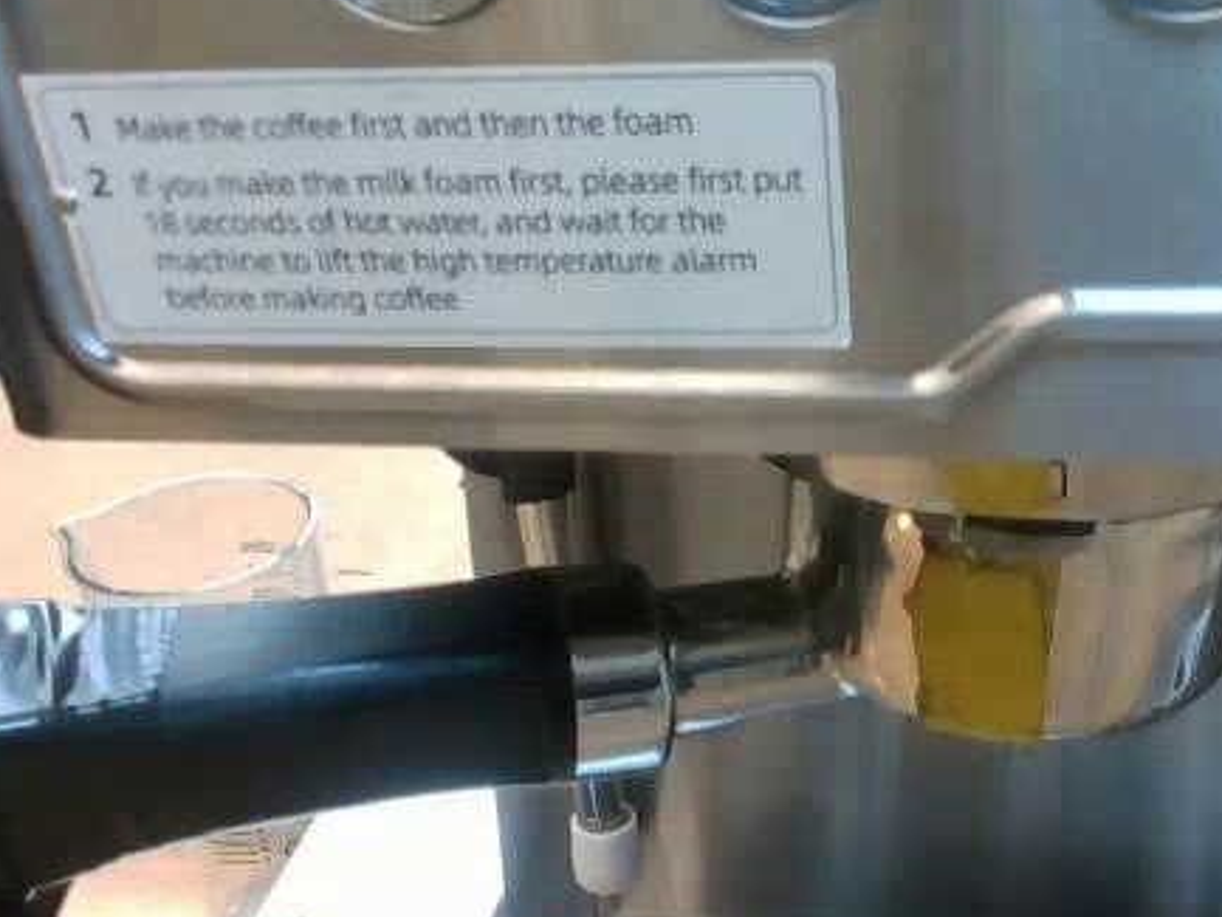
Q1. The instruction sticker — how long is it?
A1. 70 mm.

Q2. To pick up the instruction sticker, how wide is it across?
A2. 25 mm.

